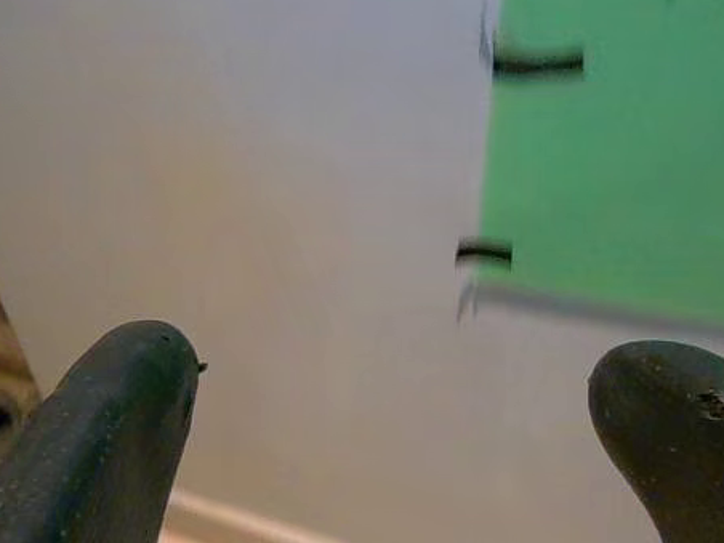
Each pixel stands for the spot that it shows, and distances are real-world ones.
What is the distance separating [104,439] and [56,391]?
0.042 feet

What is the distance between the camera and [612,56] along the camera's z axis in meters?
0.441

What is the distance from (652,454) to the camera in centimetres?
8.5

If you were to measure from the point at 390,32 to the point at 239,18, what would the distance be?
13.3 centimetres

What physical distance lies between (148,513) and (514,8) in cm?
44.7

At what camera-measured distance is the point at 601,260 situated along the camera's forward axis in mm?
514

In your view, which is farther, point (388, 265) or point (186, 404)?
point (388, 265)

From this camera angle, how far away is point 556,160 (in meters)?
0.489

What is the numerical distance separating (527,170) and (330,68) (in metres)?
0.177

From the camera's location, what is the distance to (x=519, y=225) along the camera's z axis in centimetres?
52.6

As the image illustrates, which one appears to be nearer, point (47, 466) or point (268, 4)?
point (47, 466)

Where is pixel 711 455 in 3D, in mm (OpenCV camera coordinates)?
(40, 21, 73)

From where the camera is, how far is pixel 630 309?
525 millimetres

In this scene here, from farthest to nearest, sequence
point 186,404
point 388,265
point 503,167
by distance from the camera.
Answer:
point 388,265, point 503,167, point 186,404

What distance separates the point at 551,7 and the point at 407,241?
219 millimetres

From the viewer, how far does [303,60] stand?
1.760ft

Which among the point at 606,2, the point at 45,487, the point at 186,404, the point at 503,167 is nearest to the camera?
the point at 45,487

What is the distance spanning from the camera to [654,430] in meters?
0.085

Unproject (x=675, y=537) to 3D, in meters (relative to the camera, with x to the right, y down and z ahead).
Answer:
(0.040, 0.034, 0.082)

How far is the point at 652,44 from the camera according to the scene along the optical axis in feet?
1.406

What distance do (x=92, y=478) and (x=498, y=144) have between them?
18.61 inches

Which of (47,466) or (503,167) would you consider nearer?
(47,466)

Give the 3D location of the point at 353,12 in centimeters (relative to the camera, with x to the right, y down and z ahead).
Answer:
(-0.7, -19.5, 50.0)
